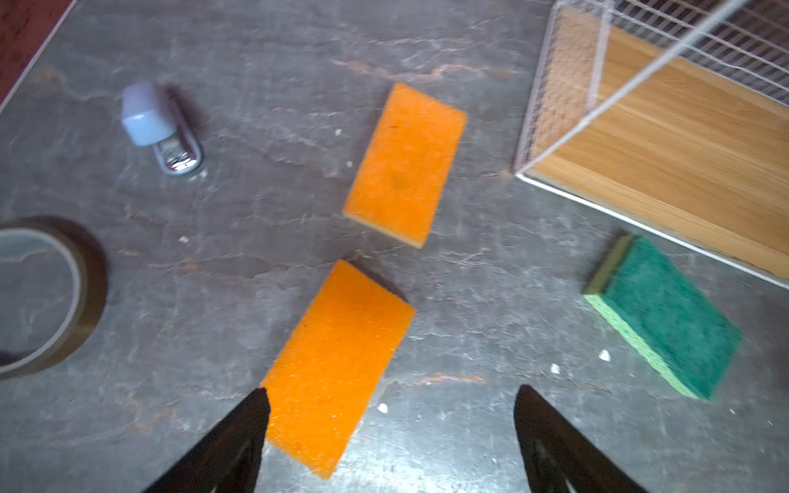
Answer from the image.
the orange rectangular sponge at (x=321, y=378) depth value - 18.4 cm
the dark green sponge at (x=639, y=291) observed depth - 22.8 cm
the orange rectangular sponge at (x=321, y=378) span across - 6.6 cm
